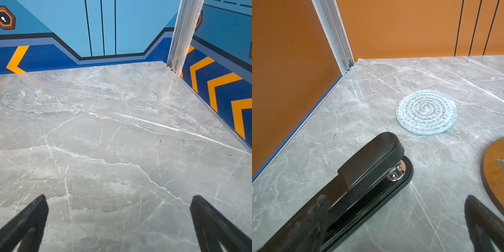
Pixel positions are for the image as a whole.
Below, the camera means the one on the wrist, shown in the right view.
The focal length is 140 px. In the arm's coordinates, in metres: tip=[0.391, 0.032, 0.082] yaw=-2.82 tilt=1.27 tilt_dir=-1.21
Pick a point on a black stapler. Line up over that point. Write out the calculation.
Black stapler: pixel (366, 174)
Spot straight below the gripper: (402, 230)
Offset right in the image ≈ -0.027 m
Offset up in the image ≈ 0.029 m
Image right, in the arm's axes = (cos(yaw), sin(yaw)) = (cos(-2.82), sin(-2.82)) = (-0.949, -0.316)
Image up, in the arm's axes = (-sin(yaw), cos(yaw)) = (0.316, -0.949)
Move = offset right × image right + offset up × image up = -0.027 × (-0.949, -0.316) + 0.029 × (0.316, -0.949) = (0.035, -0.019) m
New position = tip + move = (0.391, 0.032) + (0.035, -0.019) = (0.426, 0.013) m
Length of the move = √(0.035² + (-0.019)²) = 0.040 m
Lined up to begin with (within 0.02 m)? 0.040 ≥ 0.02, so no
